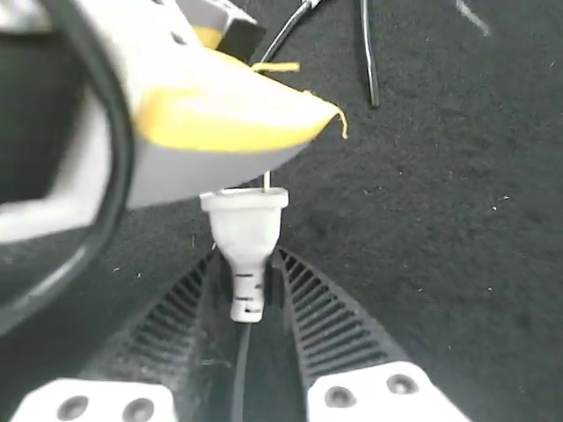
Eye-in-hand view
Query: Judging from the image, how far is pixel x=444, y=270 from pixel x=426, y=25 in centimetres?
Result: about 15.5 centimeters
Query: Tell me the distance between pixel x=343, y=24 and pixel x=540, y=208. Report lengths in centimetres.
Result: about 15.4 centimeters
Query: Taking pixel x=237, y=20 as the reference, how far behind it is pixel x=343, y=24 in depth in centimetres?
Result: about 12.7 centimeters
Query: Quick one: depth of pixel x=426, y=25 in centimetres?
Result: about 25.2 centimeters
Query: How far does the camera sit from pixel x=540, y=208 in centimetres?
Result: about 21.8 centimeters
Query: Pixel x=444, y=270 is how far from the camera in centimetres?
Result: about 19.9 centimeters
